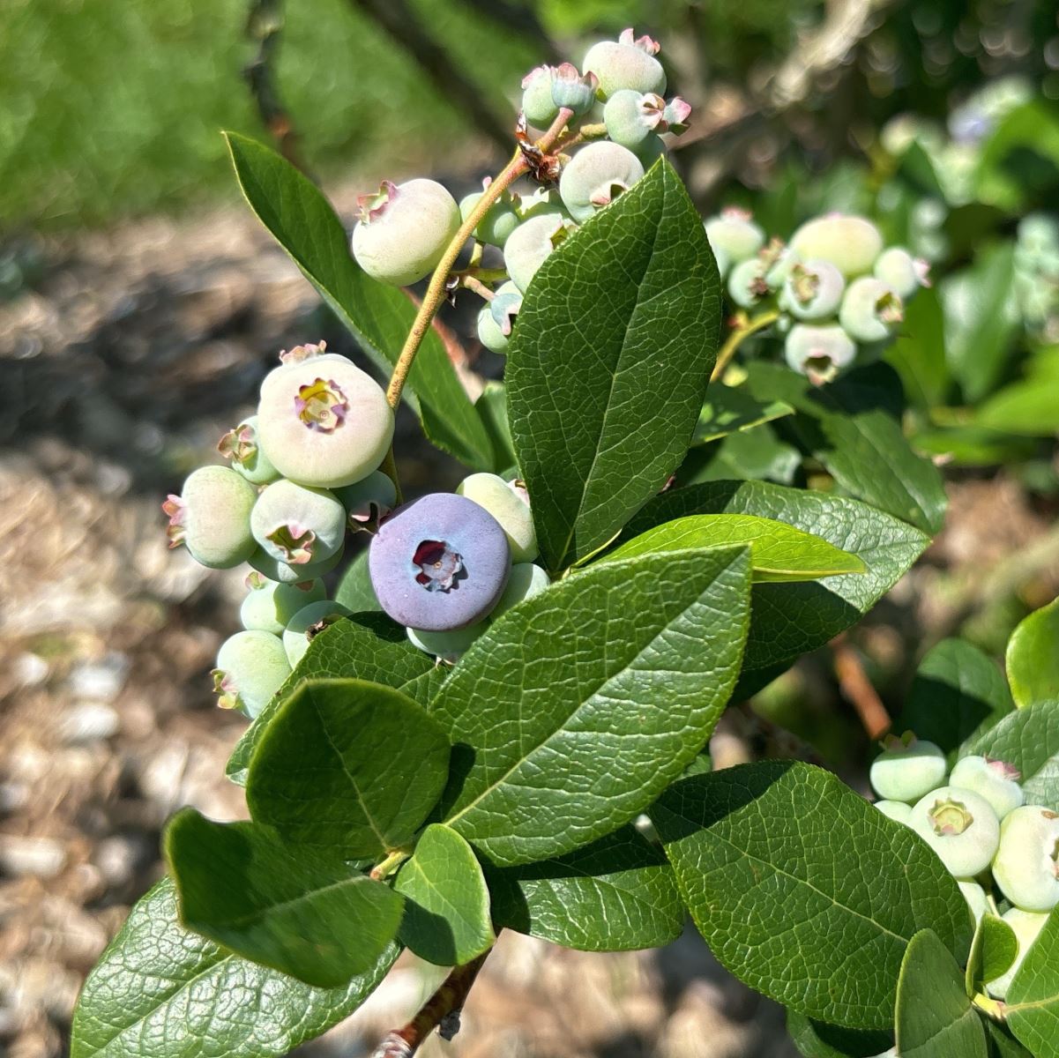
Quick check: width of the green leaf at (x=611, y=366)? around 2 centimeters
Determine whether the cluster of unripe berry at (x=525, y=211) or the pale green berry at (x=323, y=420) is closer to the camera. the pale green berry
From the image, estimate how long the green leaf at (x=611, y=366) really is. around 5 centimeters
